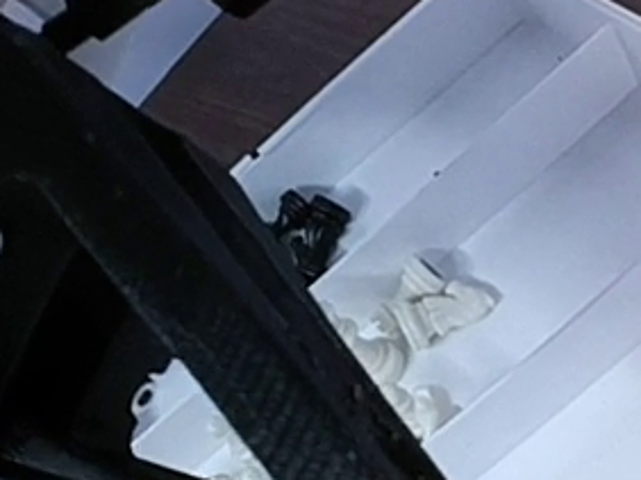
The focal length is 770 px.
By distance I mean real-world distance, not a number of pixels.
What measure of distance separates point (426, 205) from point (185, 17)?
35.2 centimetres

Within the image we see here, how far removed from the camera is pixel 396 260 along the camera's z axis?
10.67 inches

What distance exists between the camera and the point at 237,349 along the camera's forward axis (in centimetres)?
8.0

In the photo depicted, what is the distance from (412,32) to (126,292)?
255 millimetres

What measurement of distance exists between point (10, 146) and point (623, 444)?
0.590 ft

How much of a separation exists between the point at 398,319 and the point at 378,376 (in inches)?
0.80

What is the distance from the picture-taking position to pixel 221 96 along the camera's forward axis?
46.9cm

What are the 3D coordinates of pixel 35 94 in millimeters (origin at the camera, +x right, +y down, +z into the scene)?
(-33, -17, 85)

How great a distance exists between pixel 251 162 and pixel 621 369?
6.95 inches

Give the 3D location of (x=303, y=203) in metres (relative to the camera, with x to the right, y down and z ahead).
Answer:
(-0.007, -0.015, 0.327)

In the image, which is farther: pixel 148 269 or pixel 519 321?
pixel 519 321

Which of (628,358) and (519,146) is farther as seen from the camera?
(519,146)

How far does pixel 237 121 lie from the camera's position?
17.28 inches

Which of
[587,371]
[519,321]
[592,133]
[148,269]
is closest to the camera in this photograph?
[148,269]

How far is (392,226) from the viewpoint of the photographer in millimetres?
265

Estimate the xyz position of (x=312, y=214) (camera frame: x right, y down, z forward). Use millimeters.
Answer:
(-3, -10, 322)

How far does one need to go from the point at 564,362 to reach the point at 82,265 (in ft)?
0.488

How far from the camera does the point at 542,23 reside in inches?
12.42

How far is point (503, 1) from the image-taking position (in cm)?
31.7

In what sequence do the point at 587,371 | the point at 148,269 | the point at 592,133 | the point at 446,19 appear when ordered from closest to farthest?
the point at 148,269
the point at 587,371
the point at 592,133
the point at 446,19

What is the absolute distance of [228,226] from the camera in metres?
0.113

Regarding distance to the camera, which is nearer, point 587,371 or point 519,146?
point 587,371

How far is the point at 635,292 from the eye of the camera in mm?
201
